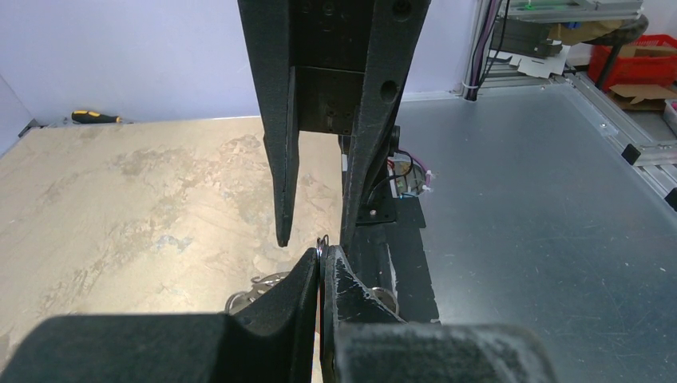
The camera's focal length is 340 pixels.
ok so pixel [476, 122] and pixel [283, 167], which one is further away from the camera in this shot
pixel [476, 122]

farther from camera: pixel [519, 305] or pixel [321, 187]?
pixel [321, 187]

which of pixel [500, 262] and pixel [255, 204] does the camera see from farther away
pixel [255, 204]

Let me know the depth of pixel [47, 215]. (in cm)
~58.1 cm

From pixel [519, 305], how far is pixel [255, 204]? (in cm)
~41.7 cm

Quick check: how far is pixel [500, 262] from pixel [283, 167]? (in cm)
~41.2 cm

